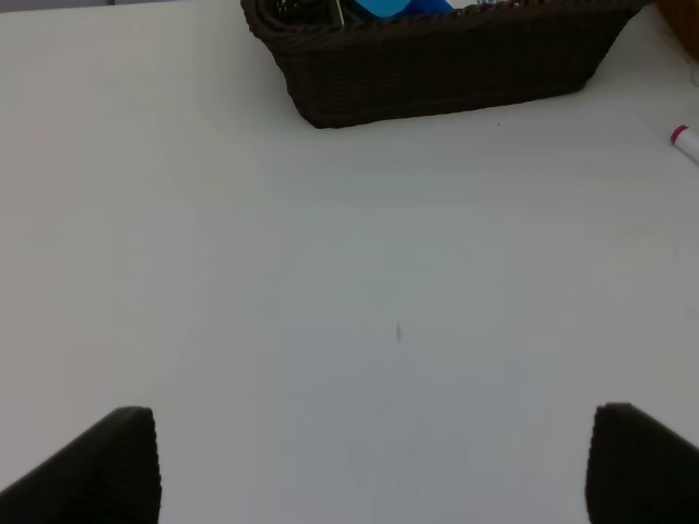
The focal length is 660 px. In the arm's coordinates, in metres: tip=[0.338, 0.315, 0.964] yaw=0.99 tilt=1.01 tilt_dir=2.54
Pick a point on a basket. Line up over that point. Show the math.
Basket: pixel (436, 72)
Spot straight below the gripper: below the picture
Error right in the picture: about 0.068 m
Error up in the picture: about 0.354 m
Picture right, in the arm's axes = (cos(yaw), sin(yaw)) = (cos(0.99), sin(0.99)) = (0.549, 0.836)
Picture up, in the arm's axes = (-sin(yaw), cos(yaw)) = (-0.836, 0.549)
Move = error right * picture right + error up * picture up = 0.068 * (0.549, 0.836) + 0.354 * (-0.836, 0.549) = (-0.259, 0.251) m
Target = tip + move = (0.338, 0.315) + (-0.259, 0.251) = (0.079, 0.566) m
Length of the move = sqrt((-0.259)^2 + 0.251^2) = 0.361 m
Lined up before the move (within 0.02 m)? 0.361 >= 0.02, so no
